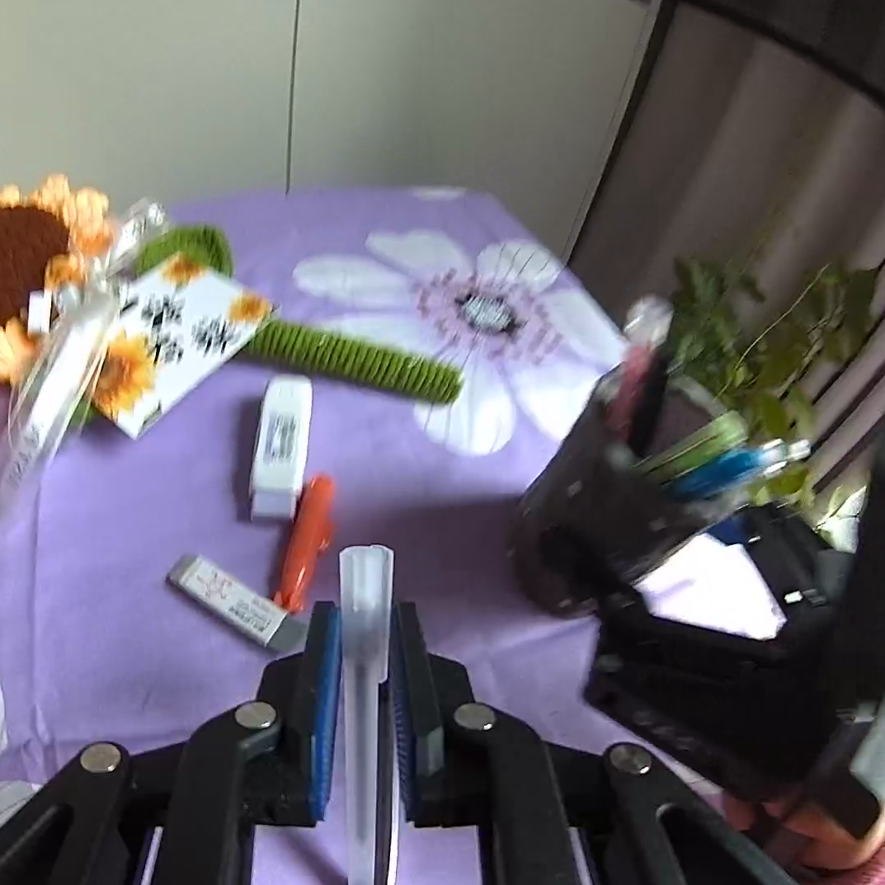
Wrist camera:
(1) Looking at this photo, which side of the leafy plant holds the eraser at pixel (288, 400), left or right?
[A] left
[B] right
Solution: [A] left
(2) If a caption for this image read 'the eraser is on the right, the leafy plant is on the left', would the caption contain an error?
[A] no
[B] yes
Solution: [B] yes
